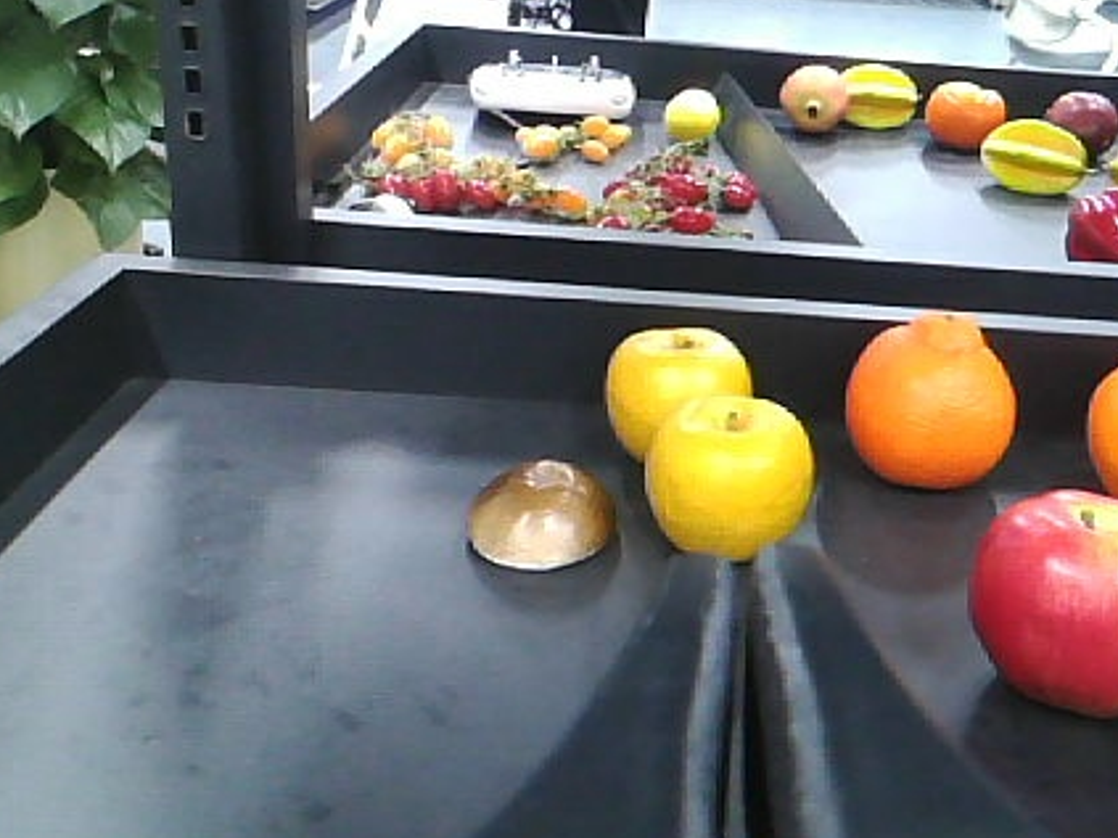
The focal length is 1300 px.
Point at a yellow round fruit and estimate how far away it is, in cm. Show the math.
Location: (730, 461)
Opposite edges: (646, 478), (812, 478)
Span in the image = 812 - 646 = 166 px
Real span ≈ 8.2 cm
Depth = focal length * real span / span in the image = 1300 * 8.2 / 166 = 64.2 cm
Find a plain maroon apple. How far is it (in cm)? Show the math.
Location: (1087, 598)
Opposite edges: (1058, 707), (1114, 500)
Span in the image = sqrt((1114 - 1058)^2 + (707 - 500)^2) = 214 px
Real span ≈ 9.0 cm
Depth = focal length * real span / span in the image = 1300 * 9.0 / 214 = 54.7 cm
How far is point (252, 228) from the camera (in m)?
0.81
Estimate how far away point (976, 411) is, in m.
0.71
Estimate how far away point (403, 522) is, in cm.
65.3
